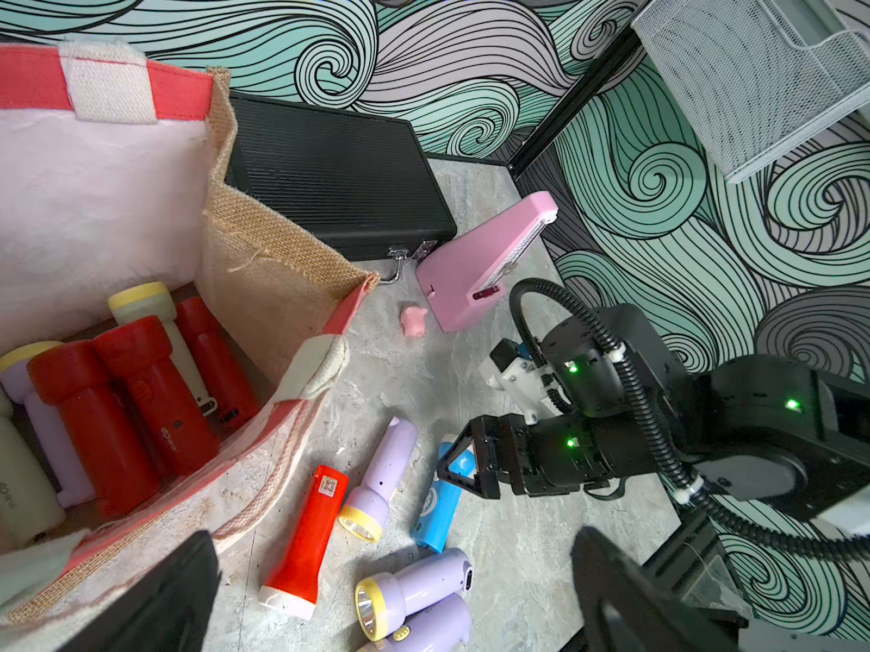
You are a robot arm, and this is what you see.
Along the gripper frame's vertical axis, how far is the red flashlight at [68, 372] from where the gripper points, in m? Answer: down by 0.053 metres
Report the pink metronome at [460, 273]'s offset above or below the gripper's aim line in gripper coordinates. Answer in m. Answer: down by 0.069 metres
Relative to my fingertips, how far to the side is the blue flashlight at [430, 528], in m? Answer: right by 0.040 metres
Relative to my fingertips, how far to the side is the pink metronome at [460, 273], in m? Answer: right by 0.091 metres
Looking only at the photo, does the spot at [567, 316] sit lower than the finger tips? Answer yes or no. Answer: no
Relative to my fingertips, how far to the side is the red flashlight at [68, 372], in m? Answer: left by 0.231 metres
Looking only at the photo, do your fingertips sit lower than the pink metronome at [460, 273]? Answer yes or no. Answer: yes
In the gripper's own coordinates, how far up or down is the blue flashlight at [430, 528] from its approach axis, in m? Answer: down by 0.263 metres
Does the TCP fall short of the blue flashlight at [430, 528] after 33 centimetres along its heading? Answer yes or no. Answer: no
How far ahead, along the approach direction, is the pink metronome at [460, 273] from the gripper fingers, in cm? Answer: about 41.4 centimetres
